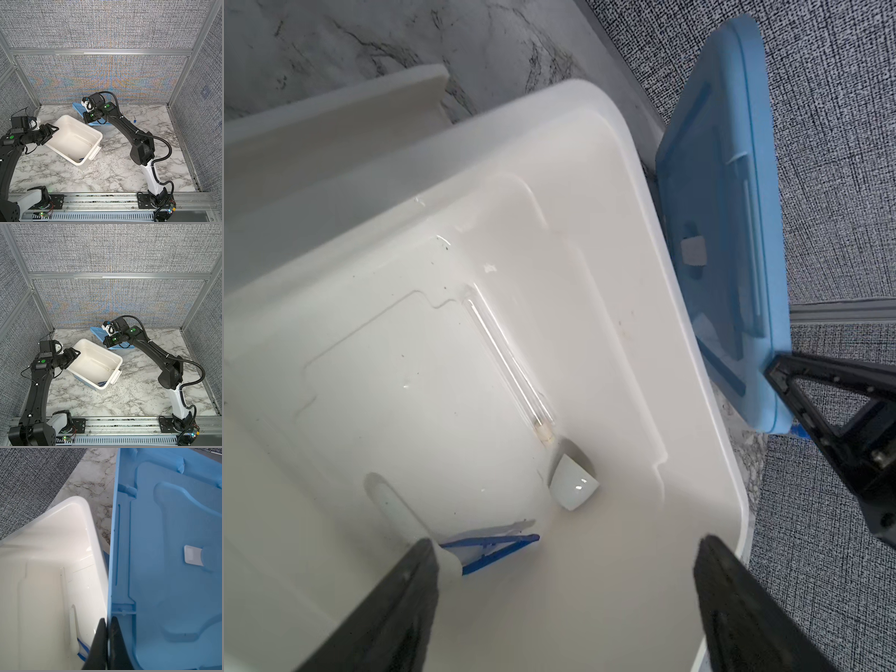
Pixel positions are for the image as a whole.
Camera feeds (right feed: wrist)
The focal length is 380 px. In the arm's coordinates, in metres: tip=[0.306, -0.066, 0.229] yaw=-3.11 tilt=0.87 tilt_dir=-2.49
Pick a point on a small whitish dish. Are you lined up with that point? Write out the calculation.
Small whitish dish: pixel (573, 486)
Spot straight below the gripper: (333, 423)
Offset right in the picture ≈ 0.197 m
Offset up in the picture ≈ -0.080 m
Picture right, in the arm's axes = (cos(yaw), sin(yaw)) = (cos(-3.11), sin(-3.11)) = (-1.000, -0.032)
Picture up, in the arm's axes = (-sin(yaw), cos(yaw)) = (0.032, -1.000)
Move = offset right * picture right + offset up * picture up = 0.197 * (-1.000, -0.032) + (-0.080) * (0.032, -1.000) = (-0.200, 0.074) m
Target = tip + move = (0.306, -0.066) + (-0.200, 0.074) = (0.106, 0.008) m
Distance to move = sqrt((-0.200)^2 + 0.074^2) = 0.213 m
Lined up (within 0.02 m)? 0.213 >= 0.02, so no
